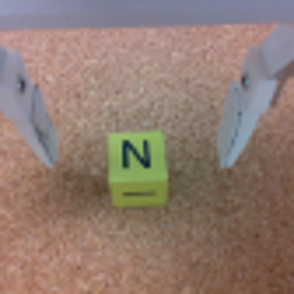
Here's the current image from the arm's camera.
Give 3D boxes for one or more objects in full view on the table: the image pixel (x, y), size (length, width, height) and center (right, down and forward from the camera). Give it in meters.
yellow-green letter cube: [138, 169], [0.035, 0.034, 0.037], [-0.006, 0.016, 0.232] m

